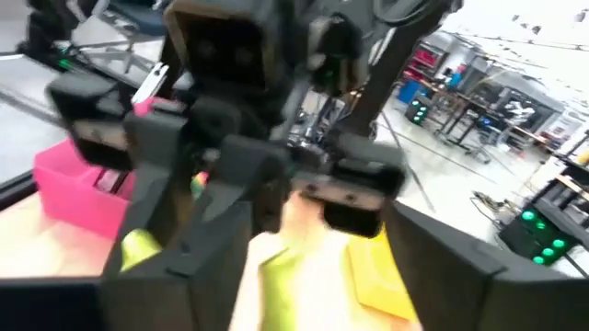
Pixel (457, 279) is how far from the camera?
I'd estimate 0.067 meters.

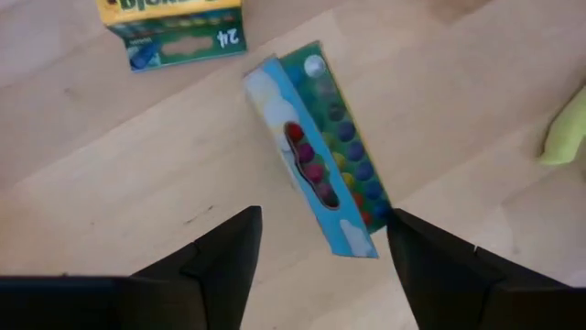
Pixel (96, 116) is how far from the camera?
I'd estimate 0.180 meters.

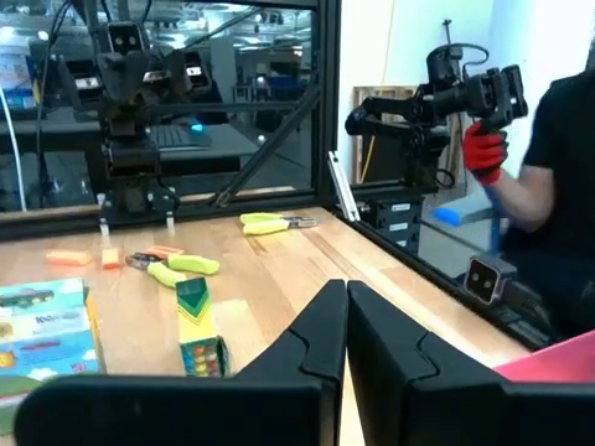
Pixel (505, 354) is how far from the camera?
I'd estimate 0.380 meters.

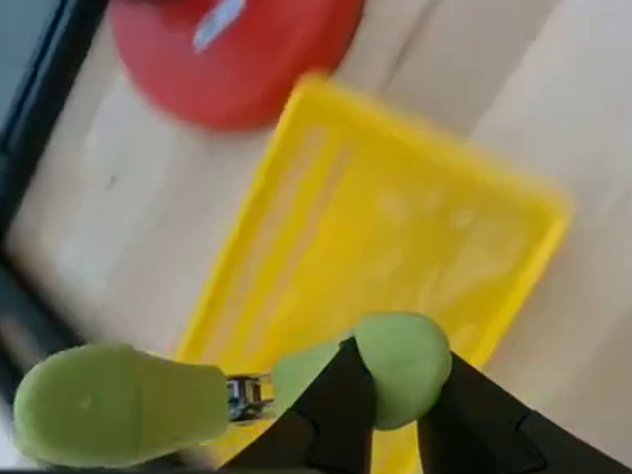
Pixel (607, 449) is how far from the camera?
I'd estimate 0.209 meters.

